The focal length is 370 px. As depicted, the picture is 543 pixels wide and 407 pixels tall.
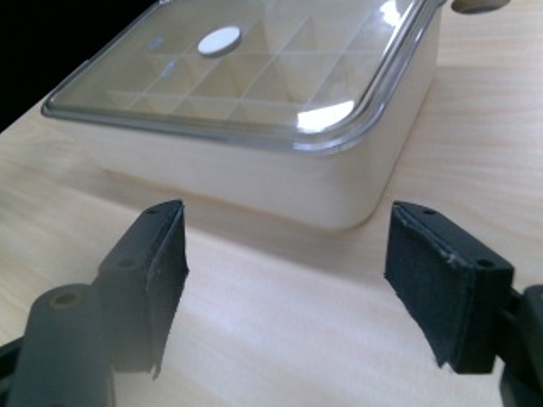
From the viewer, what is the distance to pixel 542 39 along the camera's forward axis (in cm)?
29.9

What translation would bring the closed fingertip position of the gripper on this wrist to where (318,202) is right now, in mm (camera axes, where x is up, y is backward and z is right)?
(7, -103, 23)

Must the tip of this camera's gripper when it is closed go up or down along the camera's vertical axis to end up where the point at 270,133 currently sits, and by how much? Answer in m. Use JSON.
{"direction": "up", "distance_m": 0.043}

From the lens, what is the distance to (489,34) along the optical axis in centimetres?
32.2

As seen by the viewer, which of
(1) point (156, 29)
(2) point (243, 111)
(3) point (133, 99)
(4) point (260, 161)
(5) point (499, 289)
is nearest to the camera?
(5) point (499, 289)

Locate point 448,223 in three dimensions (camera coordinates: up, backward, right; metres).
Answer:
(-0.005, -0.089, 0.042)

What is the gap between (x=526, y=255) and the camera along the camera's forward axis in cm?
19.6

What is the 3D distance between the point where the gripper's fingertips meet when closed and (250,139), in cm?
9.3

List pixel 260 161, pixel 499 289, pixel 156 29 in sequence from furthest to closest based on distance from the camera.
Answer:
pixel 156 29 → pixel 260 161 → pixel 499 289

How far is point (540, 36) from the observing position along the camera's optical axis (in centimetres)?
30.3

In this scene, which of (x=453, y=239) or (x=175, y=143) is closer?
(x=453, y=239)

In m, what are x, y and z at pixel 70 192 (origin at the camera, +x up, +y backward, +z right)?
(0.011, -0.354, -0.199)

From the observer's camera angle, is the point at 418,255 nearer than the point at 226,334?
Yes

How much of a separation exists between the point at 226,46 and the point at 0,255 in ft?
0.93

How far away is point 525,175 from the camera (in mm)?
226

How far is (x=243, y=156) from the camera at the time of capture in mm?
209

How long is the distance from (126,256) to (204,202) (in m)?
0.21

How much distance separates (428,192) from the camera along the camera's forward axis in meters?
0.24

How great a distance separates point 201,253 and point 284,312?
7.7 centimetres

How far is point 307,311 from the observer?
0.682 feet

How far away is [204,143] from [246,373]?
13.0cm

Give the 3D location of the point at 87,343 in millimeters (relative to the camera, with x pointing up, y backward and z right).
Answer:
(-21, -53, -27)

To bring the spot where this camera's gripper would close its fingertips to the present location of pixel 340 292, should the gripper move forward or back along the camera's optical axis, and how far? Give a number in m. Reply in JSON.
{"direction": "forward", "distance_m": 0.097}

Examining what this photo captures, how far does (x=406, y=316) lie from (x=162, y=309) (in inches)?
5.97

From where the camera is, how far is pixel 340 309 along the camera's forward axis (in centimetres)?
20.3

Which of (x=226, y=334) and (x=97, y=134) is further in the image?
(x=97, y=134)

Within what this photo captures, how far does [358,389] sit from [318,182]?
103mm
